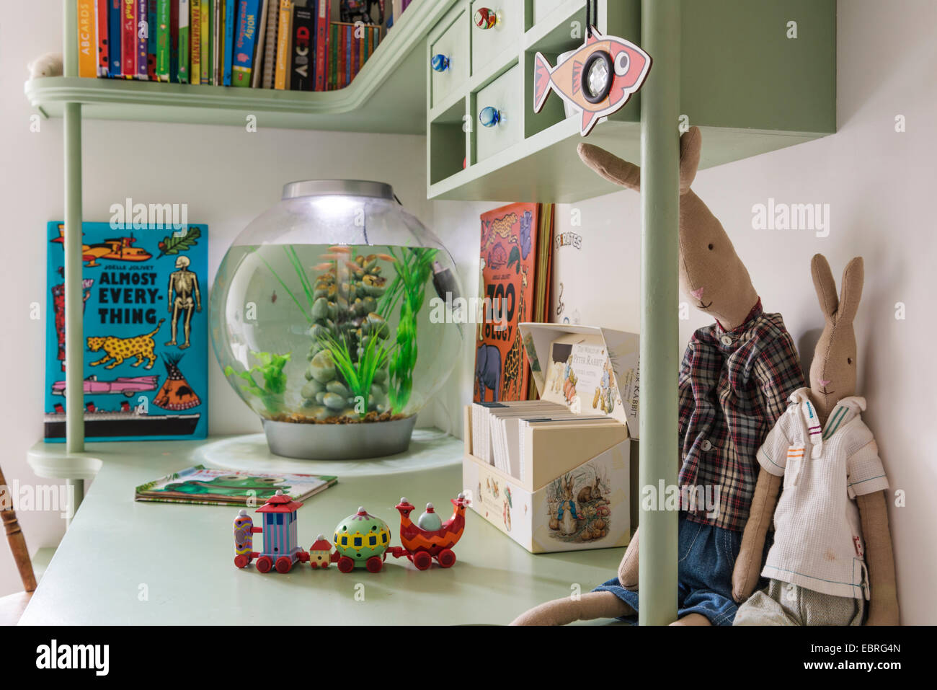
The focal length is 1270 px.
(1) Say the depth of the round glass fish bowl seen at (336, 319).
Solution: The depth is 191.7cm.
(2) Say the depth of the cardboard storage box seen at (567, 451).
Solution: The depth is 137.2cm.
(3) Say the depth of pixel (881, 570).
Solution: The depth is 112.8cm.
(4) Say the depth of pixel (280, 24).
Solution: The depth is 212.4cm.
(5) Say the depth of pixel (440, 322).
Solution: The depth is 201.6cm.
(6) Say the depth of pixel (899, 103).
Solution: The depth is 114.8cm.
